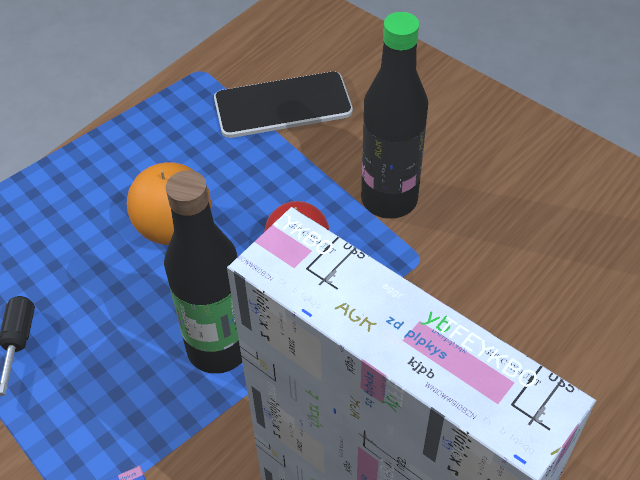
What depth does the camera see the point at (236, 158) at (cm)? Tell me briefly.
About 101.5 cm.

What is the direct line distance between the bottle at pixel (201, 276) and the screwdriver at pixel (14, 332) (cm)? Tell me briefly.
22.9 cm

How far from the camera would you say the bottle at pixel (201, 276) is (cm)? Tell me briefly.
About 73.8 cm.

Can you measure the phone at pixel (282, 104) to the point at (460, 247) (cm)? Answer in a sentence.
I get 27.0 cm.

the depth at the phone at pixel (282, 104) (cm)? Tell me briefly.
105.2 cm.

Is the distance from the camera to the point at (554, 464) greater than the distance to the point at (83, 460)? (yes/no)
no

Which object lies further away from the lens, the point at (304, 78) or the screwdriver at pixel (14, 332)? Answer in a sentence.
It would be the point at (304, 78).

How far does the camera sit from the point at (58, 231) (cm)? Answer in a sentence.
It's 95.8 cm away.

